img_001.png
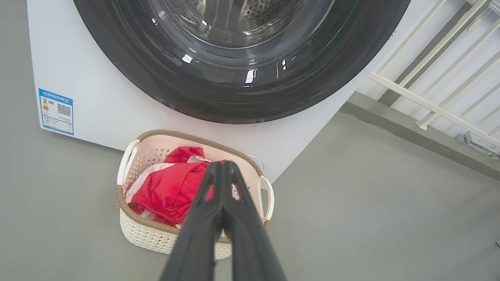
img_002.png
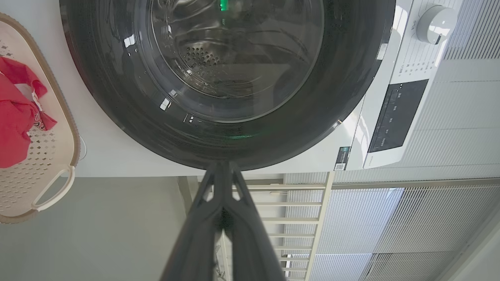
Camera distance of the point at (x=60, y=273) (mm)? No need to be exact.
About 577 mm.
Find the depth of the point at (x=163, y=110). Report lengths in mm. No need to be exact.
About 469 mm.
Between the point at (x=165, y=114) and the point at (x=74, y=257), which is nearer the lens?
The point at (x=165, y=114), I think.
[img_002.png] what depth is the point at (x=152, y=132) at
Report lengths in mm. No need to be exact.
Somewhere near 451 mm.
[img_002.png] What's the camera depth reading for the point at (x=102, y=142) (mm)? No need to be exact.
Somewhere near 476 mm.
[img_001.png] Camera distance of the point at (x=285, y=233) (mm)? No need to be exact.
The camera is 668 mm from the point at (x=285, y=233).
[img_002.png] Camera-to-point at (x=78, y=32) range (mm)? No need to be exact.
Close to 357 mm.
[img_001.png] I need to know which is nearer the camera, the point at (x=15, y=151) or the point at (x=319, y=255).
It looks like the point at (x=15, y=151) is nearer.
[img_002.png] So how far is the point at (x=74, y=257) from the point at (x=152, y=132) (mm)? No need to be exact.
It's about 523 mm.
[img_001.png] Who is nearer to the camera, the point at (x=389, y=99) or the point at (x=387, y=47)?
Closer: the point at (x=387, y=47)
